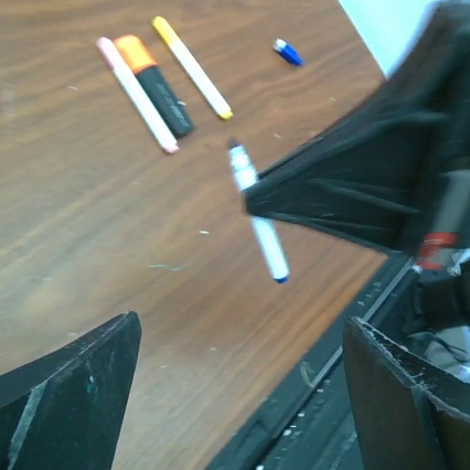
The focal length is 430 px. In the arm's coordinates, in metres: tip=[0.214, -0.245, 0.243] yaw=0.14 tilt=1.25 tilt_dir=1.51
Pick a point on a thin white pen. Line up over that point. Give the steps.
Thin white pen: at (159, 128)
Going straight down, the gripper lands at: (94, 371)
Gap right in the picture ≈ 0.029 m
Gap up in the picture ≈ 0.226 m
Picture right, in the arm's axes = (cos(yaw), sin(yaw)) = (cos(0.14), sin(0.14)) = (0.990, 0.140)
Picture up, in the arm's axes = (-sin(yaw), cos(yaw)) = (-0.140, 0.990)
Move = gap right * picture right + gap up * picture up = 0.029 * (0.990, 0.140) + 0.226 * (-0.140, 0.990) = (-0.003, 0.228) m
New position = tip + move = (0.214, -0.245) + (-0.003, 0.228) = (0.211, -0.017) m
Length of the move = sqrt((-0.003)^2 + 0.228^2) = 0.228 m
Lined up before moving (within 0.02 m)? 0.228 >= 0.02, so no
